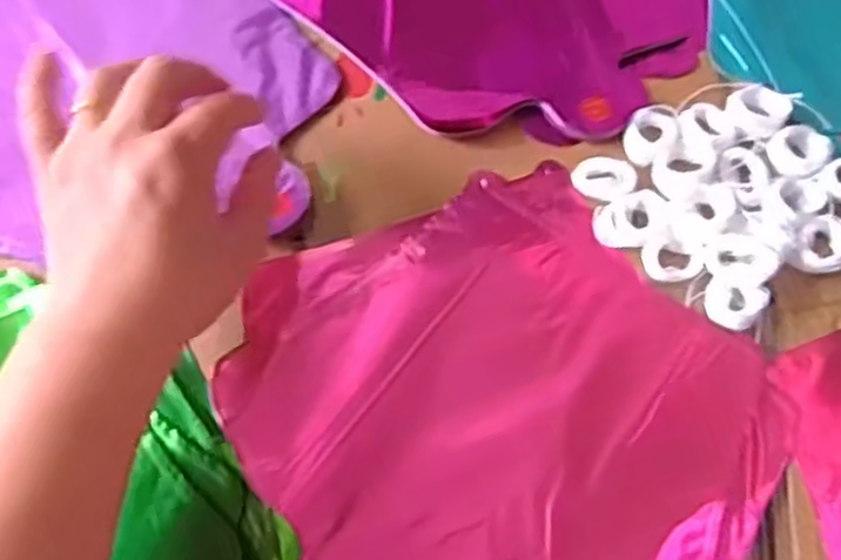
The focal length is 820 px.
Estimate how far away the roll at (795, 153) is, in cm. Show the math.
Edges: (765, 149), (833, 149)
Real span ≈ 3.4 cm
Span in the image = 833 - 765 = 68 px
Depth = focal length * real span / span in the image = 820 * 3.4 / 68 = 41.0 cm
